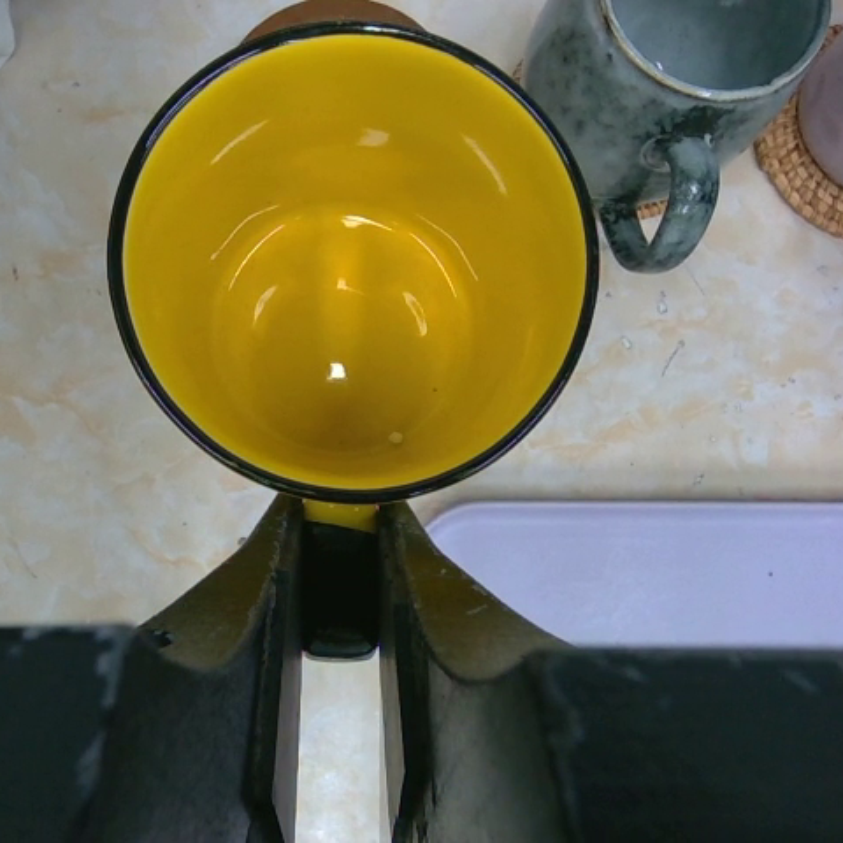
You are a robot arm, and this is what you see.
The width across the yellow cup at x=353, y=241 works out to 8.9cm.
